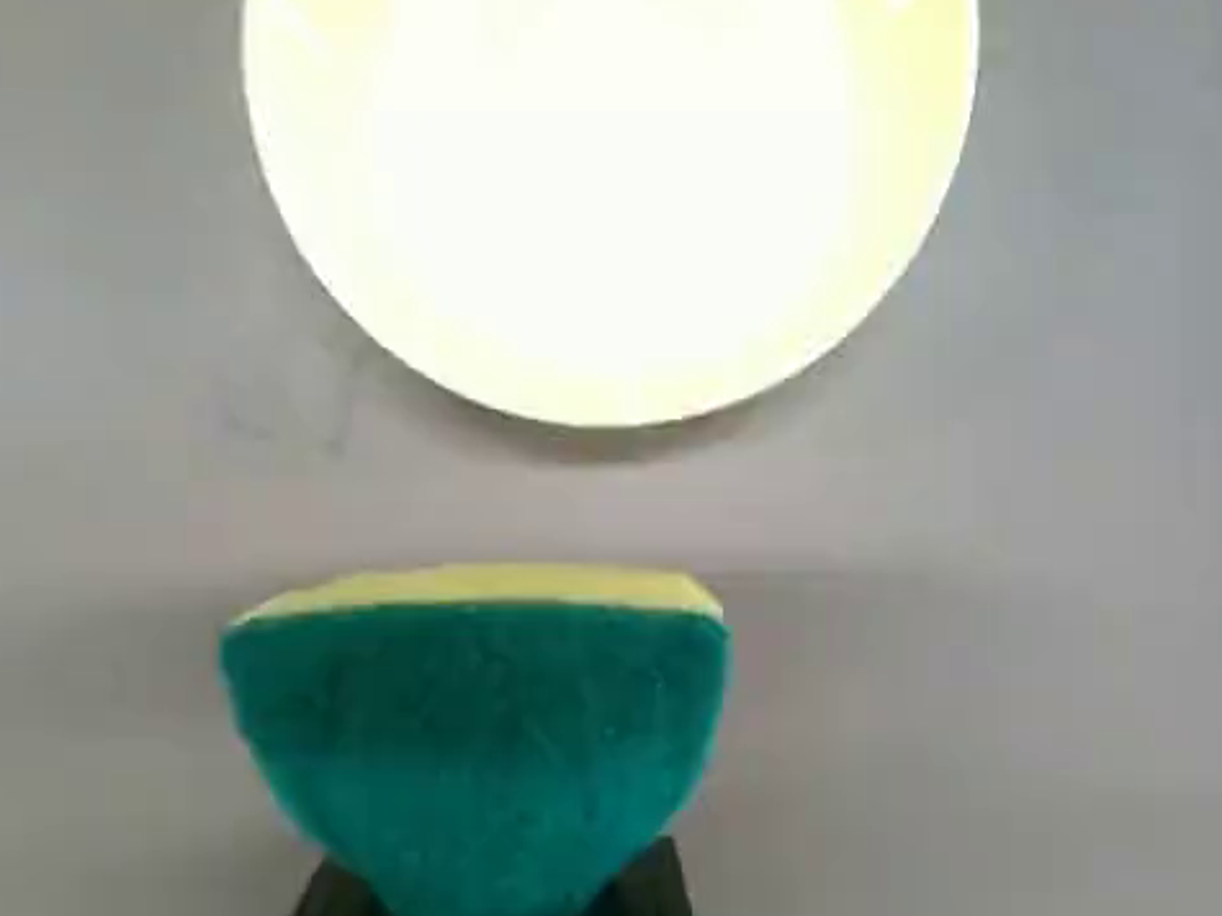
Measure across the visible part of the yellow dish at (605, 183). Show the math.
Physical size ≈ 11.1 cm
Edge pixels: (271, 186), (945, 186)
Size in pixels = 945 - 271 = 674 px
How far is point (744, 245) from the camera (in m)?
0.20
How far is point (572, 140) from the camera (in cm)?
20.2
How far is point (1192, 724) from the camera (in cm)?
21.9
